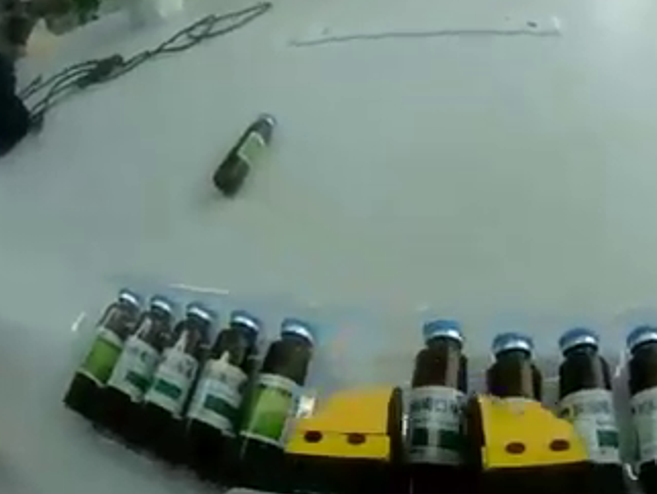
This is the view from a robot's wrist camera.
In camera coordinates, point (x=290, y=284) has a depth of 20.9 cm.
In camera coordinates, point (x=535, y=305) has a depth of 16.4 cm.
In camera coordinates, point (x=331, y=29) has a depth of 45.3 cm.
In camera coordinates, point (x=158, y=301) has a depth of 19.5 cm.
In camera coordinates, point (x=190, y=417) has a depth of 15.0 cm.
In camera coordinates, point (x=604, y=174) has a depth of 20.0 cm.
